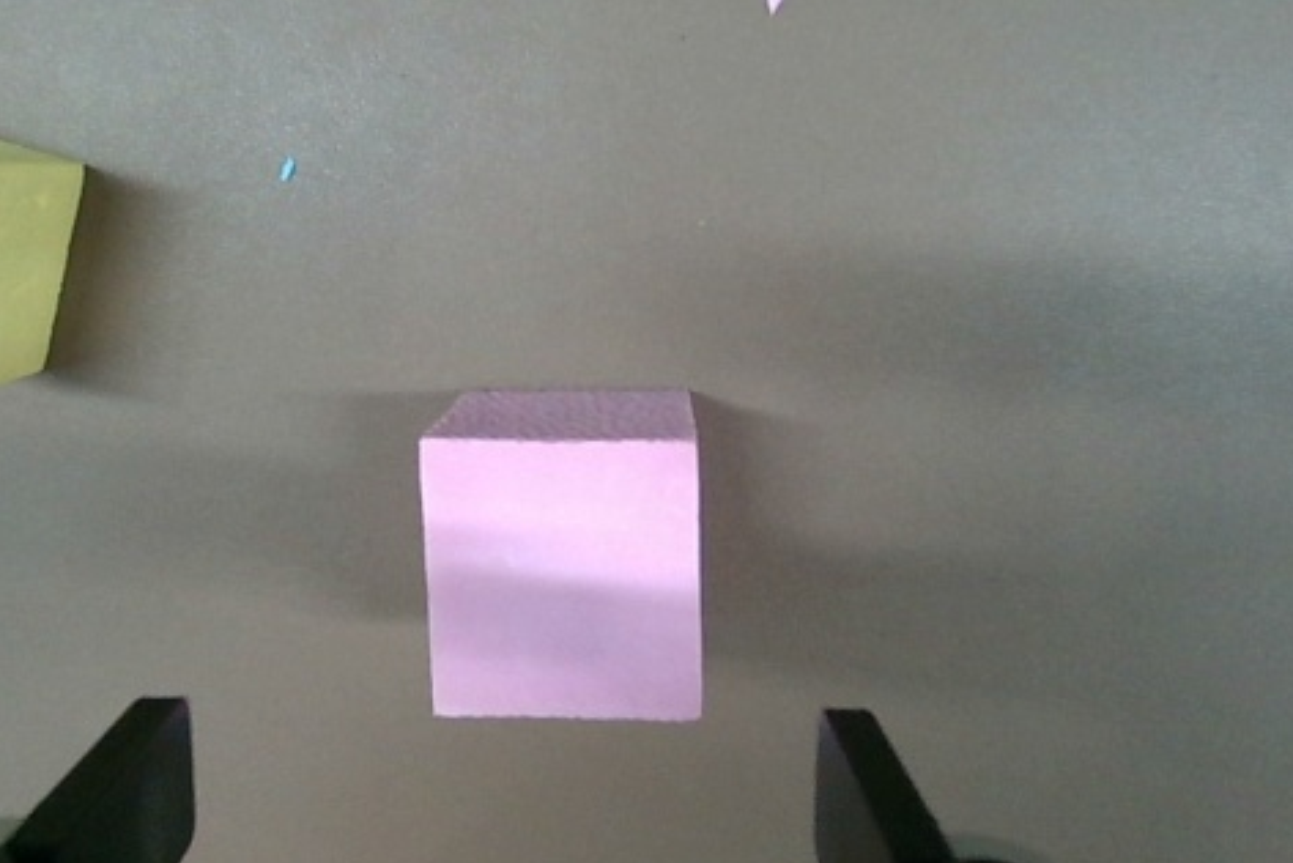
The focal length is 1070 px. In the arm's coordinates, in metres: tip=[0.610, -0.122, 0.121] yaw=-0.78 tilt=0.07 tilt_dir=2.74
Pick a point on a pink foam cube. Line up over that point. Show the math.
Pink foam cube: pixel (565, 554)
Going straight down, the gripper lands at: (544, 610)
Error right in the image ≈ 0.004 m
Error up in the image ≈ 0.013 m
Image right, in the arm's axes = (cos(yaw), sin(yaw)) = (cos(-0.78), sin(-0.78)) = (0.711, -0.703)
Image up, in the arm's axes = (-sin(yaw), cos(yaw)) = (0.703, 0.711)
Move = error right * image right + error up * image up = 0.004 * (0.711, -0.703) + 0.013 * (0.703, 0.711) = (0.012, 0.006) m
Target = tip + move = (0.610, -0.122) + (0.012, 0.006) = (0.622, -0.116) m
Length of the move = sqrt(0.012^2 + 0.006^2) = 0.013 m
Lined up already (within 0.02 m)? 0.013 < 0.02, so yes
